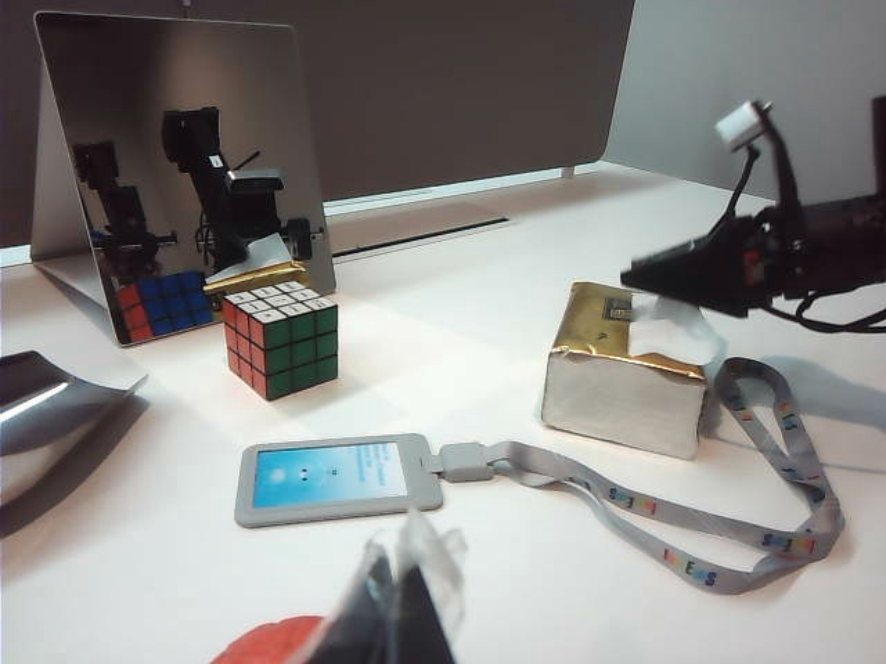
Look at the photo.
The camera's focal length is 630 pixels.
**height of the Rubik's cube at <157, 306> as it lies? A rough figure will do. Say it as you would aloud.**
Thirty-seven millimetres.

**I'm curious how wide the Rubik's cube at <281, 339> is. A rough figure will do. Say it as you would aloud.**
Seventy-seven millimetres.

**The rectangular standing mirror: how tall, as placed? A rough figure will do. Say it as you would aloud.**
Two hundred eighteen millimetres.

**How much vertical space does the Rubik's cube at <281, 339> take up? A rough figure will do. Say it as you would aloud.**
Fifty-eight millimetres.

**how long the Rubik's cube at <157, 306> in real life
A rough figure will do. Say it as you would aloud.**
Sixty-two millimetres.

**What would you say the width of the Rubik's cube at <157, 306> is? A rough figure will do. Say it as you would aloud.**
Forty-three millimetres.

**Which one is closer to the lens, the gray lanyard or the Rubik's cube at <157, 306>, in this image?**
The gray lanyard.

